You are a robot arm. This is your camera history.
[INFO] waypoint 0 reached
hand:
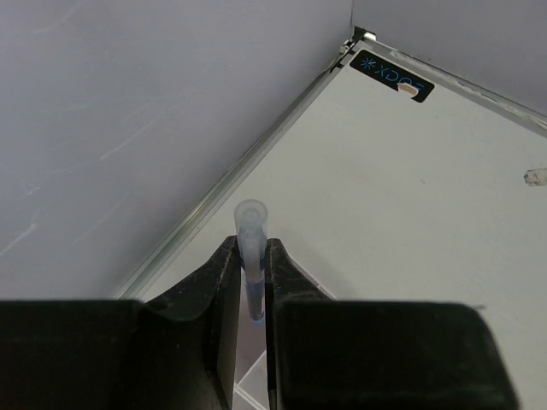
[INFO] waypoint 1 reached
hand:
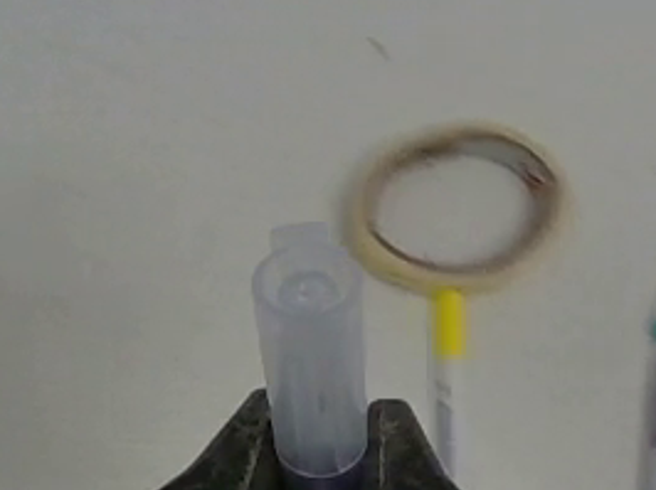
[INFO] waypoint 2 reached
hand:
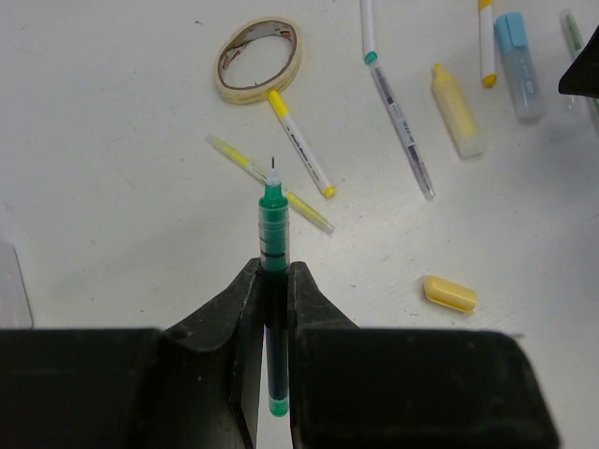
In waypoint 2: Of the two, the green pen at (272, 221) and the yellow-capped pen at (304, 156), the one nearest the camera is the green pen.
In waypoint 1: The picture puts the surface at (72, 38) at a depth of 43.8 cm.
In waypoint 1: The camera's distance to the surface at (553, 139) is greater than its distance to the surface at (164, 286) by 7.1 cm.
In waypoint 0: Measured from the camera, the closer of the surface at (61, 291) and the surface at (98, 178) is the surface at (98, 178).
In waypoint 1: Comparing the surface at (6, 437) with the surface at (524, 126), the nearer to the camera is the surface at (6, 437).
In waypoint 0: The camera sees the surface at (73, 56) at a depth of 21.7 cm.
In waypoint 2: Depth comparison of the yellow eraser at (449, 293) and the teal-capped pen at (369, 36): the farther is the teal-capped pen.
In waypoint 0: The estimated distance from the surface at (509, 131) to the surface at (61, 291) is 53.4 cm.
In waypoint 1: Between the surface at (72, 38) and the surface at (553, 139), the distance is 23.0 cm.
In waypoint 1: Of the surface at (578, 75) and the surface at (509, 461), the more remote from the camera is the surface at (578, 75).
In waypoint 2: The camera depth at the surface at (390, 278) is 32.5 cm.
